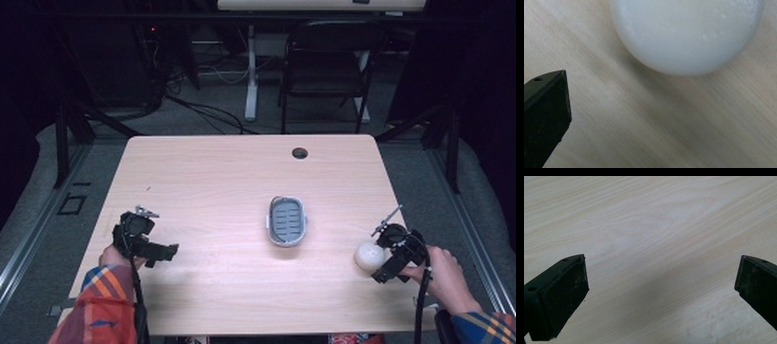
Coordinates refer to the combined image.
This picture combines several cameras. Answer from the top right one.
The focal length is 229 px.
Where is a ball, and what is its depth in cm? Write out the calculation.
Position in the image: (688, 3)
Endpoints: (611, 6), (761, 6)
Apparent size = 761 - 611 = 150 px
True size ~ 6.1 cm
Depth = focal length * true size / apparent size = 229 * 6.1 / 150 = 9.3 cm
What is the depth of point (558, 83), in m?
0.082
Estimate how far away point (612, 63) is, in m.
0.135
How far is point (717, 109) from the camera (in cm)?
14.1
